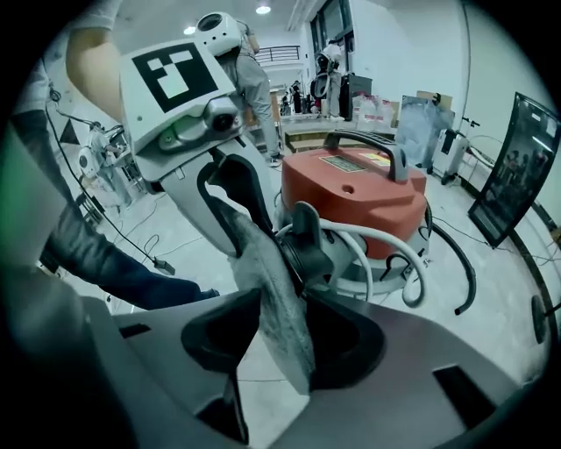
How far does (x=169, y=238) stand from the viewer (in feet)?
2.495

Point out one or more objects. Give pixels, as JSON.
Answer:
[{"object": "white hose", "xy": [369, 271]}, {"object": "floor", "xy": [490, 307]}, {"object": "black hose", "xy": [471, 274]}]

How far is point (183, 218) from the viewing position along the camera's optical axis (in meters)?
0.878

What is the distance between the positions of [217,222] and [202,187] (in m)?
0.035

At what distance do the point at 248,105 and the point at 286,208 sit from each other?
5.742 ft

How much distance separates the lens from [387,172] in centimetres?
14.5

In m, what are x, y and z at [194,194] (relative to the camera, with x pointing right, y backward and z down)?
(-0.075, -0.097, -0.027)

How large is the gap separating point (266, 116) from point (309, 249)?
5.557ft

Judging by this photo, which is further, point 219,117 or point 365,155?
point 365,155

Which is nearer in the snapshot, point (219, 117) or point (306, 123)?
point (219, 117)

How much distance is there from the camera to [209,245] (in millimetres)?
678

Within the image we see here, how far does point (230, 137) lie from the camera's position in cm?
11.3

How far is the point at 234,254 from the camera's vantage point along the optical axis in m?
0.129

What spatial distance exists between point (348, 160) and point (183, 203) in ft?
0.691

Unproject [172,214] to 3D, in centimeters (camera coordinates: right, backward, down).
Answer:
(-97.3, -95.2, -10.5)

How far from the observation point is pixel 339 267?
133mm

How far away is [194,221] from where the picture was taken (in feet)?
0.334
